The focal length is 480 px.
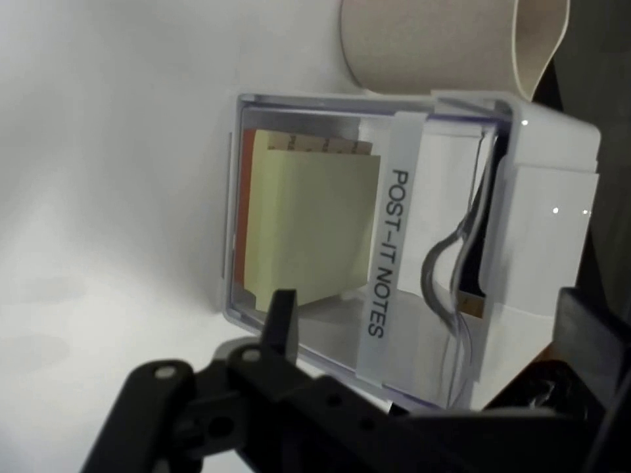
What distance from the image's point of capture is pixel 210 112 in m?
0.224

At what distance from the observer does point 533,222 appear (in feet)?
0.559

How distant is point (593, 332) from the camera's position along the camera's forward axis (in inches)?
5.28

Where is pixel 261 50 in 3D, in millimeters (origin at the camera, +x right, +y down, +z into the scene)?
(-26, -91, 238)

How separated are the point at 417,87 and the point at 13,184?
0.642ft

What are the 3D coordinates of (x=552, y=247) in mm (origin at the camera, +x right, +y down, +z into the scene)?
(100, 5, 199)

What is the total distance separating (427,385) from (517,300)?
0.046 metres

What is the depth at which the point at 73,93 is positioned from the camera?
7.05 inches

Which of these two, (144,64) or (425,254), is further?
(144,64)

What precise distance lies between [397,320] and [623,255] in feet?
17.921

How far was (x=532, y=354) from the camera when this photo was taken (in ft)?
0.702

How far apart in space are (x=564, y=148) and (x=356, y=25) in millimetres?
136

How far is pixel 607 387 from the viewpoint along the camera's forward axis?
0.127 m

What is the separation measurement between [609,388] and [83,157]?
0.627 ft

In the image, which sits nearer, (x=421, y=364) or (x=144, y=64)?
(x=421, y=364)

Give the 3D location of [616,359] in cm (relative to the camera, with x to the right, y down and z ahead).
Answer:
(8.0, 3.2, 12.3)

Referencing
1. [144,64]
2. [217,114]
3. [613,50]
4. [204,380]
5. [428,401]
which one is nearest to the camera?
[204,380]

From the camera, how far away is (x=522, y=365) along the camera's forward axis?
206 millimetres

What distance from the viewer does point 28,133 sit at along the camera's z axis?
17.1cm

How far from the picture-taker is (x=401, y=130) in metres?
0.164

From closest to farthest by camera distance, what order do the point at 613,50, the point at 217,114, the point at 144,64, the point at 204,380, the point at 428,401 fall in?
the point at 204,380 < the point at 428,401 < the point at 144,64 < the point at 217,114 < the point at 613,50

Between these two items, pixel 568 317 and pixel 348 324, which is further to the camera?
pixel 348 324
